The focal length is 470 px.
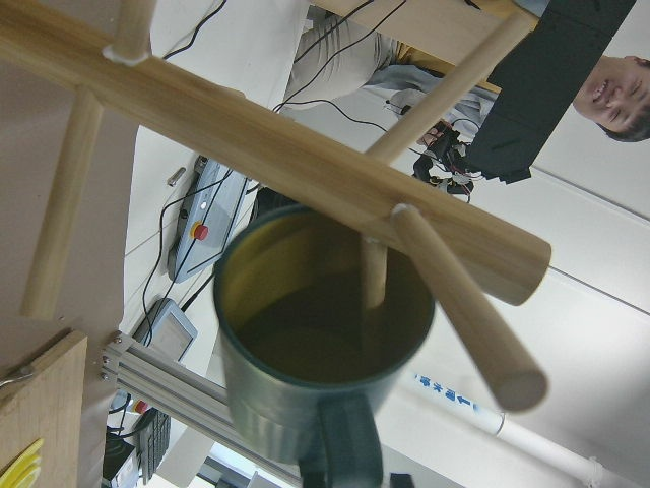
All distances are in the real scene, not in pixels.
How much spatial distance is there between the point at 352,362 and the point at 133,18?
0.514ft

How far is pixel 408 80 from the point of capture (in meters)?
1.419

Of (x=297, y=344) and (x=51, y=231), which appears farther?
(x=297, y=344)

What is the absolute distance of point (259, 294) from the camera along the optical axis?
0.200m

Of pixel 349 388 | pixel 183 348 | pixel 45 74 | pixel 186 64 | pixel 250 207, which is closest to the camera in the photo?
pixel 349 388

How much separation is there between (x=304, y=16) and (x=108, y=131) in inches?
28.52

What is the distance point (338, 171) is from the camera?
150mm

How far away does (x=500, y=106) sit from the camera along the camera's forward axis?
878mm

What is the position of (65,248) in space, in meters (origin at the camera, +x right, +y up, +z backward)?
(-0.087, -0.001, -0.157)

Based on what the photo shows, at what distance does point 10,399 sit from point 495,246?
0.436 metres

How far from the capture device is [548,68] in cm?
82.4

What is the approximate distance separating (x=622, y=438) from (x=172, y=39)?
10.209ft

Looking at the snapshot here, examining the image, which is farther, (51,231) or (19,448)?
(19,448)

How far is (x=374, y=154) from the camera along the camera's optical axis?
0.159 metres

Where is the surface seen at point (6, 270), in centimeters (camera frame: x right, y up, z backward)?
(-24.0, -1.8, -35.5)

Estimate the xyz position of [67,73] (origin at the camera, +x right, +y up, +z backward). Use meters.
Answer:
(-0.088, 0.059, -0.161)

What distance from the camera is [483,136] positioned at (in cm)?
91.0

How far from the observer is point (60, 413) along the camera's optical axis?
50.3 cm

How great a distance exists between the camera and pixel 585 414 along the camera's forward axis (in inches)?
105.47

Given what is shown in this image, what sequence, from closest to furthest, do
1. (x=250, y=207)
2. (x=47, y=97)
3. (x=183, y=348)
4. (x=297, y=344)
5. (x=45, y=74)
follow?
1. (x=45, y=74)
2. (x=297, y=344)
3. (x=47, y=97)
4. (x=183, y=348)
5. (x=250, y=207)

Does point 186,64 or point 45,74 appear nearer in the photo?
point 45,74

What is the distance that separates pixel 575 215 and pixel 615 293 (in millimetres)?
474
